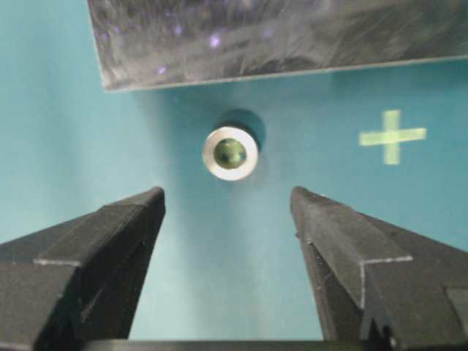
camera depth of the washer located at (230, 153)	22.0 cm
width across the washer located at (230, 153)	2.4 cm
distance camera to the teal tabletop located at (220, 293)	24.9 cm
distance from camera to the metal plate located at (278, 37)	17.7 cm
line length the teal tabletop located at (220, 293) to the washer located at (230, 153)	7.8 cm
